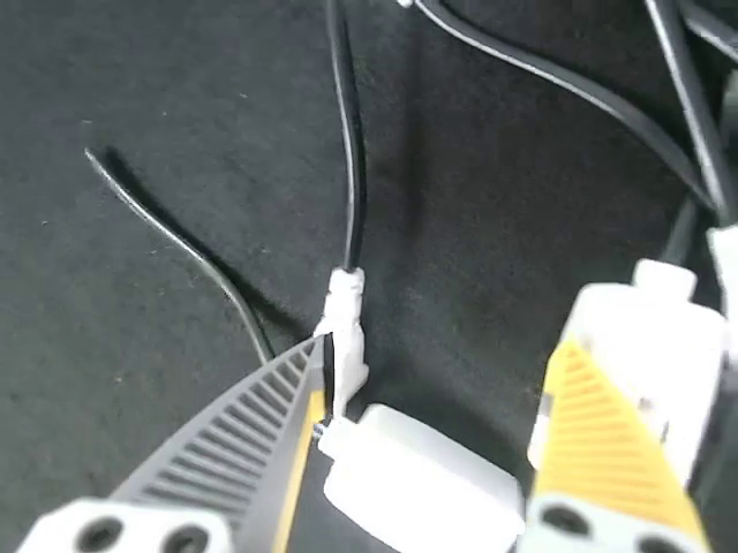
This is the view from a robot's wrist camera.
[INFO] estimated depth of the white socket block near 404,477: 14.3 centimeters
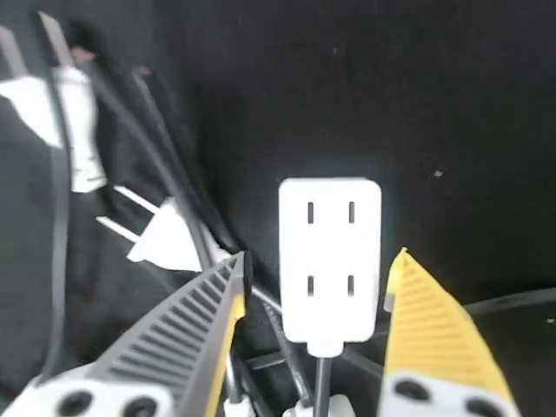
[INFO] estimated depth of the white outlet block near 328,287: 10.8 centimeters
